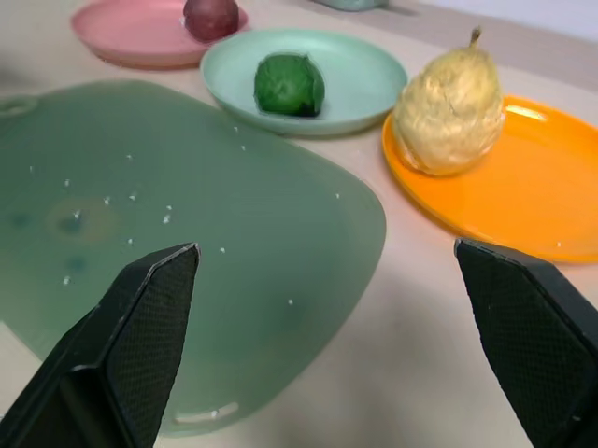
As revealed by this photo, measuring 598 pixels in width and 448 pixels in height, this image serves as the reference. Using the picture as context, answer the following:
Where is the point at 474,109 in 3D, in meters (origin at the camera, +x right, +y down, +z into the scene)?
(0.112, -0.071, 0.230)

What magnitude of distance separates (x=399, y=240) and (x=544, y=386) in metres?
0.163

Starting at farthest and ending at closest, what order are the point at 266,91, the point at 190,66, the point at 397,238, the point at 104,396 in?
the point at 190,66 > the point at 266,91 > the point at 397,238 > the point at 104,396

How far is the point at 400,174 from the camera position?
24.6cm

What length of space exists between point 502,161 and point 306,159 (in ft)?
0.498

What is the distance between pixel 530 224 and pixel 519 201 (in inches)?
0.90

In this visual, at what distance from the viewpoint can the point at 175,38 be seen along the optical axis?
0.417 m

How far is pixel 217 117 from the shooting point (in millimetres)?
310

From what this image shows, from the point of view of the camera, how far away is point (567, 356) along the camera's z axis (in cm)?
6.1

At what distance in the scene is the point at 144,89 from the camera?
34.0cm

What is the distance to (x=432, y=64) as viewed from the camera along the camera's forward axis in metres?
0.230

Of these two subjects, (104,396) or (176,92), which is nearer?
(104,396)

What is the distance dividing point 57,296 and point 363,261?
0.167 metres

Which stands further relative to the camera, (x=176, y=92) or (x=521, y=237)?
(x=176, y=92)

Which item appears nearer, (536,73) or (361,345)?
(361,345)

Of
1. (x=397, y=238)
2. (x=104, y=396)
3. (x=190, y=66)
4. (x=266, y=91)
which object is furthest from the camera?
(x=190, y=66)

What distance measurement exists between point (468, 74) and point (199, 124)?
0.201 m

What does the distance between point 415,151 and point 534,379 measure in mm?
201

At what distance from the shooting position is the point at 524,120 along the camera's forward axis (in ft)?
1.051

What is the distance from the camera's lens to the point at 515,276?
0.246 ft

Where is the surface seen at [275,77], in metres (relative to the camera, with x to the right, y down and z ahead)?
(-0.016, -0.113, 0.286)

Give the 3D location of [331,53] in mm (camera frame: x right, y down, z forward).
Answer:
(38, -179, 388)

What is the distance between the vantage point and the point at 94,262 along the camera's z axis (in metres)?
0.206
